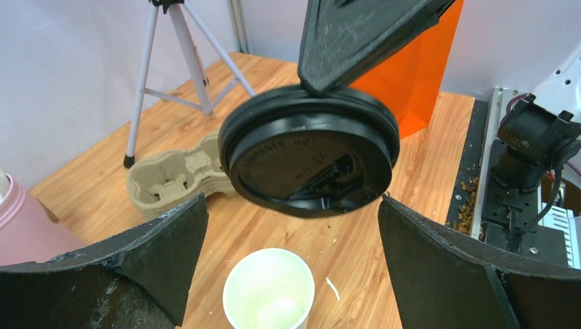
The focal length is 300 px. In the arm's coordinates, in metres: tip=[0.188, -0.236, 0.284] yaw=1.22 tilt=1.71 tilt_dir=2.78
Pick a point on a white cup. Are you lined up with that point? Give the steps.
White cup: pixel (269, 287)
Spot straight below the gripper: (293, 202)
Error right in the image ≈ -0.051 m
Error up in the image ≈ 0.060 m (measured in the arm's xy plane; from this camera angle, the point appears below the landing spot)
Image right, in the arm's axes = (cos(yaw), sin(yaw)) = (cos(1.22), sin(1.22)) = (0.344, 0.939)
Image up, in the arm's axes = (-sin(yaw), cos(yaw)) = (-0.939, 0.344)
Move = error right × image right + error up × image up = -0.051 × (0.344, 0.939) + 0.060 × (-0.939, 0.344) = (-0.074, -0.027) m
New position = tip + move = (0.188, -0.236) + (-0.074, -0.027) = (0.114, -0.263) m
Length of the move = √((-0.074)² + (-0.027)²) = 0.079 m
Lined up (within 0.02 m)? 0.079 ≥ 0.02, so no
